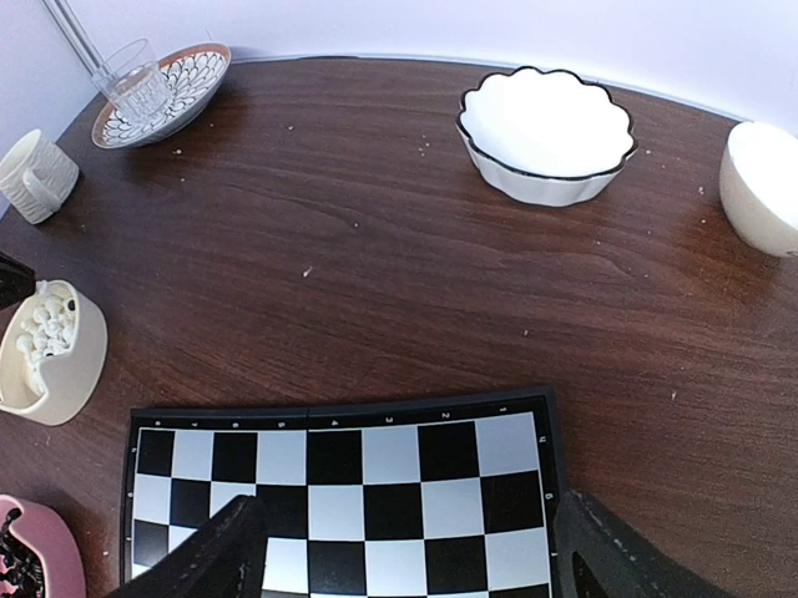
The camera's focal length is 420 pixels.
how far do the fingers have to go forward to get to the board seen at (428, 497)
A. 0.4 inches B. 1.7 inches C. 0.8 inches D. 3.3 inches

D

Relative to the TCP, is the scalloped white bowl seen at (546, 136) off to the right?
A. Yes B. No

A

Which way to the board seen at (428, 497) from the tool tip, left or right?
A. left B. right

B

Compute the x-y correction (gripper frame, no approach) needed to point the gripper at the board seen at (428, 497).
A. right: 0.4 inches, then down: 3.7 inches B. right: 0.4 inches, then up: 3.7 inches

A

